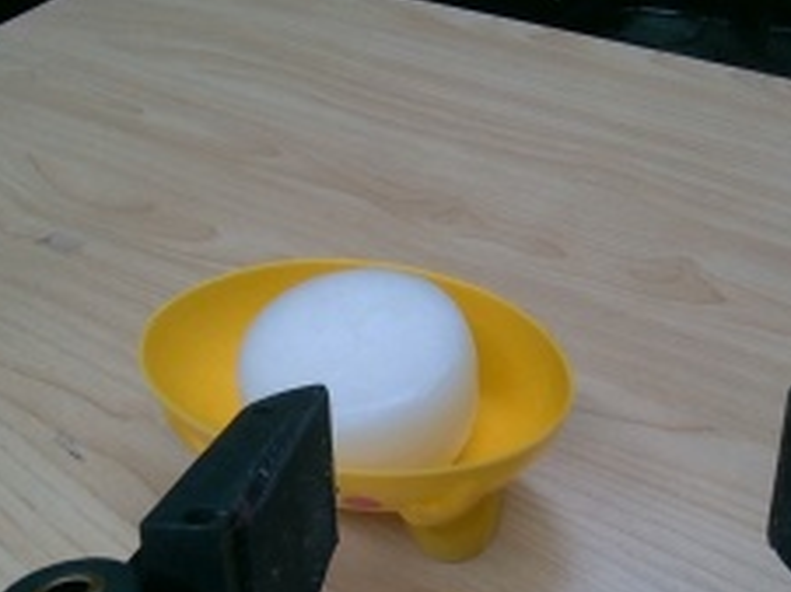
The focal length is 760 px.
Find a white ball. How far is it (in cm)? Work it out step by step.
Location: (362, 334)
Opposite edges: (239, 369), (474, 369)
Size in pixels = 474 - 239 = 235 px
Actual size ~ 6.2 cm
Depth = focal length * actual size / size in pixels = 760 * 6.2 / 235 = 20.1 cm
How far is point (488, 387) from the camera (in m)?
0.226
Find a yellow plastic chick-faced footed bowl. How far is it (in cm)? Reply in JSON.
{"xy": [446, 499], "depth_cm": 19.5}
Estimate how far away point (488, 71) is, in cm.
42.0
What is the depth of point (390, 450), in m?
0.194
